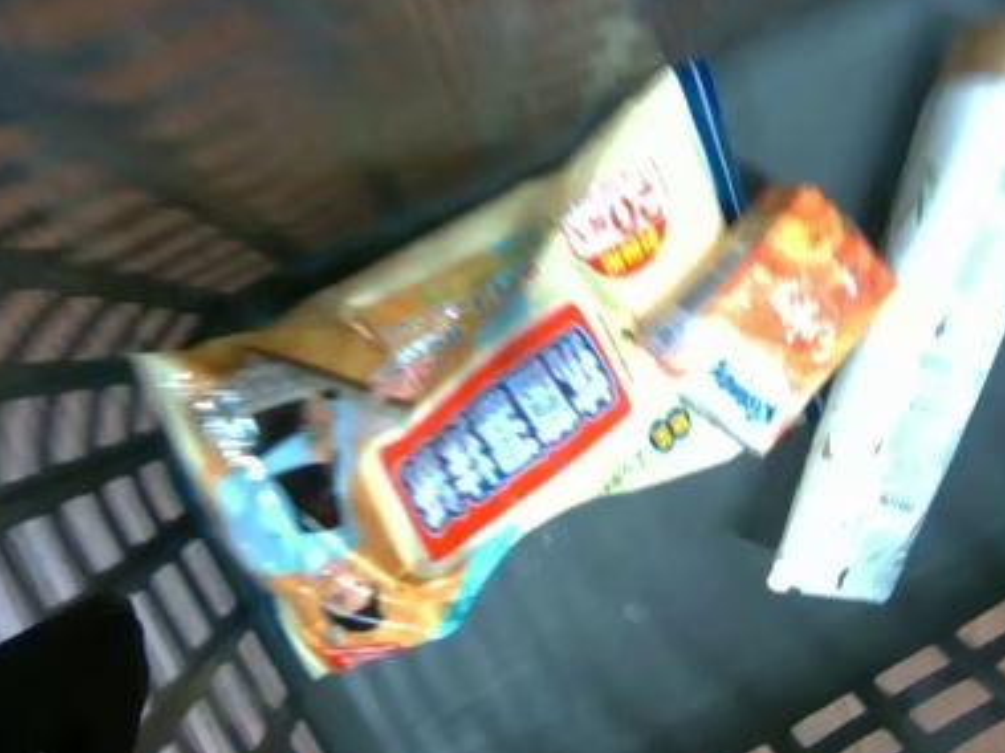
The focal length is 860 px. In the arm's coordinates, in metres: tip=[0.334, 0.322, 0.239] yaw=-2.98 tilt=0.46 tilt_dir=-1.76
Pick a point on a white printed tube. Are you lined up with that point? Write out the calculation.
White printed tube: at (990, 136)
Going straight down, the gripper lands at: (477, 432)
Offset right in the picture ≈ 0.174 m
Offset up in the picture ≈ 0.098 m
Picture right, in the arm's axes = (cos(yaw), sin(yaw)) = (cos(-2.98), sin(-2.98)) = (-0.987, -0.161)
Picture up, in the arm's axes = (-sin(yaw), cos(yaw)) = (0.161, -0.987)
Move = offset right · picture right + offset up · picture up = 0.174 · (-0.987, -0.161) + 0.098 · (0.161, -0.987) = (-0.156, -0.125) m
Target = tip + move = (0.334, 0.322) + (-0.156, -0.125) = (0.178, 0.197) m
Distance to move = √((-0.156)² + (-0.125)²) = 0.200 m
Lined up (within 0.02 m)? 0.200 ≥ 0.02, so no
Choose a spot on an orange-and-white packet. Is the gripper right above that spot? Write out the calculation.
Orange-and-white packet: at (757, 332)
Going straight down, the gripper lands at: (477, 432)
Offset right in the picture ≈ 0.086 m
Offset up in the picture ≈ 0.032 m
Picture right, in the arm's axes = (cos(yaw), sin(yaw)) = (cos(-2.98), sin(-2.98)) = (-0.987, -0.161)
Picture up, in the arm's axes = (-sin(yaw), cos(yaw)) = (0.161, -0.987)
Move = offset right · picture right + offset up · picture up = 0.086 · (-0.987, -0.161) + 0.032 · (0.161, -0.987) = (-0.080, -0.045) m
Target = tip + move = (0.334, 0.322) + (-0.080, -0.045) = (0.254, 0.277) m
Distance to move = √((-0.080)² + (-0.045)²) = 0.092 m
Lined up (within 0.02 m)? 0.092 ≥ 0.02, so no
